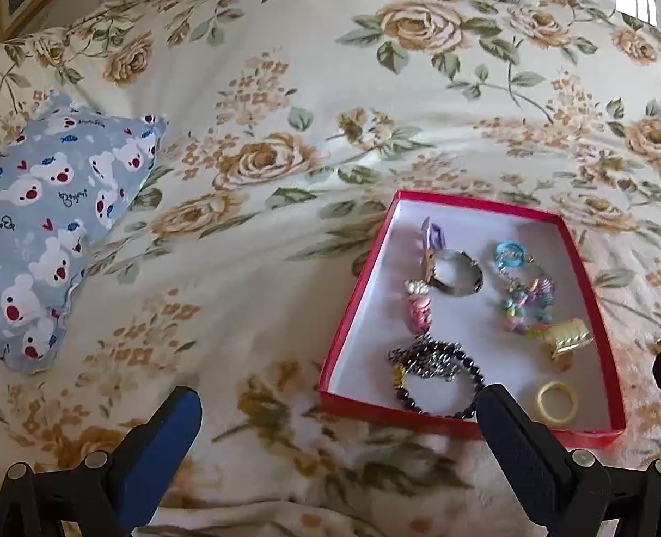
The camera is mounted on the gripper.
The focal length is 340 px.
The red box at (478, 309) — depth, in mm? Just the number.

297

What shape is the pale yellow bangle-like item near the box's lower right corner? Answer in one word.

Round

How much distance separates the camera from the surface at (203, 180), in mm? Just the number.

615

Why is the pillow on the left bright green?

The pillow isn't green; it is blue with white bears on it.

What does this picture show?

A robot gripper's two fingers are over a floral cloth with a shallow box of jewelry and accessories on it and a patterned pillow to the left.

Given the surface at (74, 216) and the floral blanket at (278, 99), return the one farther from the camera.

floral blanket at (278, 99)

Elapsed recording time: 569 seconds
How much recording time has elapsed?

The elapsed recording time is 569 seconds.

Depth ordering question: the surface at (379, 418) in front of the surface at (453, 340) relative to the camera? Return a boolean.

true

